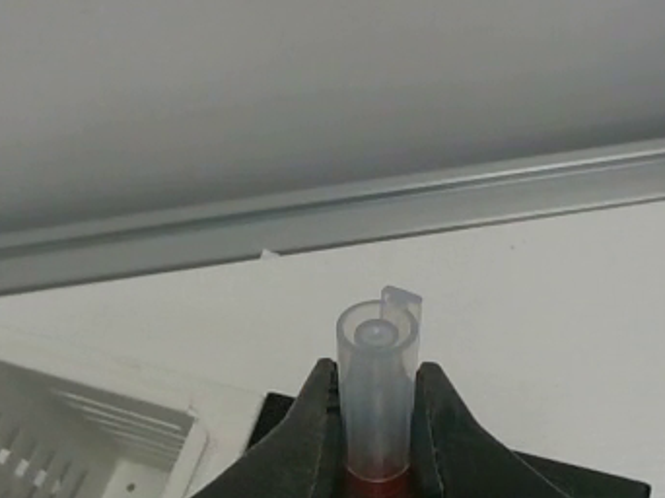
Report the depth value at point (364, 74). Tell me briefly.
About 0.394 m from the camera.
Which one is farther, camera-wise: point (53, 463) or point (623, 327)? Tell me briefly.
Point (623, 327) is further away.
What's the distance from my viewpoint to point (527, 438)? Tell me briefly.
0.323 m from the camera.
How far is it from point (364, 74) over to point (240, 228)? Tell me briefly.
I get 0.111 m.
